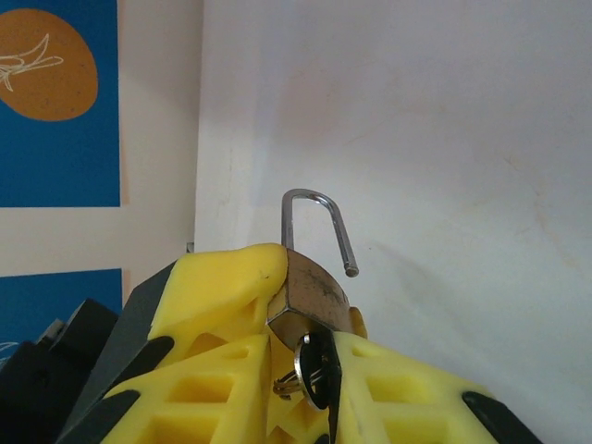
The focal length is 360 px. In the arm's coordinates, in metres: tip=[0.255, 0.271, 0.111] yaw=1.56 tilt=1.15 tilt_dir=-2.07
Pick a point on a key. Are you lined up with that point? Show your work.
Key: at (321, 372)
Spot straight below the gripper: (299, 352)
Error right in the picture ≈ 0.007 m
Error up in the picture ≈ -0.003 m
Picture right, in the arm's axes = (cos(yaw), sin(yaw)) = (cos(1.56), sin(1.56)) = (0.011, 1.000)
Picture up, in the arm's axes = (-sin(yaw), cos(yaw)) = (-1.000, 0.011)
Move = error right × picture right + error up × picture up = 0.007 × (0.011, 1.000) + (-0.003) × (-1.000, 0.011) = (0.003, 0.007) m
New position = tip + move = (0.255, 0.271) + (0.003, 0.007) = (0.258, 0.278) m
Length of the move = √(0.003² + 0.007²) = 0.008 m
Lined up (within 0.02 m)? 0.008 < 0.02, so yes
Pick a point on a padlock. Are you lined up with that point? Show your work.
Padlock: at (310, 293)
Spot straight below the gripper: (299, 352)
Error right in the picture ≈ 0.000 m
Error up in the picture ≈ 0.015 m
Picture right, in the arm's axes = (cos(yaw), sin(yaw)) = (cos(1.56), sin(1.56)) = (0.011, 1.000)
Picture up, in the arm's axes = (-sin(yaw), cos(yaw)) = (-1.000, 0.011)
Move = error right × picture right + error up × picture up = 0.000 × (0.011, 1.000) + 0.015 × (-1.000, 0.011) = (-0.015, 0.000) m
New position = tip + move = (0.255, 0.271) + (-0.015, 0.000) = (0.240, 0.271) m
Length of the move = √((-0.015)² + 0.000²) = 0.015 m
Lined up (within 0.02 m)? 0.015 < 0.02, so yes
